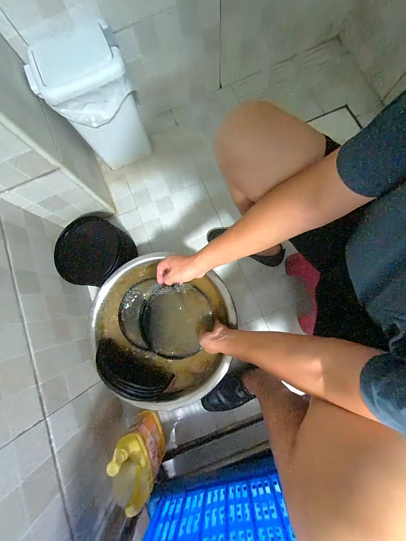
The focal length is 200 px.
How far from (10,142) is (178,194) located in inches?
19.81

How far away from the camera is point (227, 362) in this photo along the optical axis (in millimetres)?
581

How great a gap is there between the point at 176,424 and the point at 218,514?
30.2 cm

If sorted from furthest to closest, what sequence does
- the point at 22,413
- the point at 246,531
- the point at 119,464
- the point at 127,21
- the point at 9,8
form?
1. the point at 127,21
2. the point at 9,8
3. the point at 119,464
4. the point at 22,413
5. the point at 246,531

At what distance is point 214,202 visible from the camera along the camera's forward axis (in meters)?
0.81

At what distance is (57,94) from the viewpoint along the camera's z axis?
1.799ft

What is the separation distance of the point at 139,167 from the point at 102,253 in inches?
16.27

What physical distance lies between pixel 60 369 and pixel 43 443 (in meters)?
0.16

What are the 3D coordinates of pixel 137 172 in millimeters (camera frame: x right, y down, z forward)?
(-282, -420, 842)

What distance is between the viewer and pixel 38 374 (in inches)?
18.94

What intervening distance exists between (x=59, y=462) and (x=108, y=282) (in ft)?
1.47

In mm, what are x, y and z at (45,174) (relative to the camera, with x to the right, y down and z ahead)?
(-455, -276, 568)

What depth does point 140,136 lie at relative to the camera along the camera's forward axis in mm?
782

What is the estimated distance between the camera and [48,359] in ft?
1.72

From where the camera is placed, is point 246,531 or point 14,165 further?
point 14,165

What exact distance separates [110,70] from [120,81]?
0.03 m

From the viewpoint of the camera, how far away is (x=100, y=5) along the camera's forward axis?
561 mm

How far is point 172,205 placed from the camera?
81.1 cm

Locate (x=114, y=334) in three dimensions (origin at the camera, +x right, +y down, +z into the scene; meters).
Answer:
(-0.280, 0.203, 0.623)

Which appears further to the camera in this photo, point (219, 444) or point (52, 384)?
point (219, 444)

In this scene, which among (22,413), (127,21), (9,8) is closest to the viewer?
(22,413)

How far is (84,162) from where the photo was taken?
0.88 m

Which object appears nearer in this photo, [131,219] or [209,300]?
[209,300]
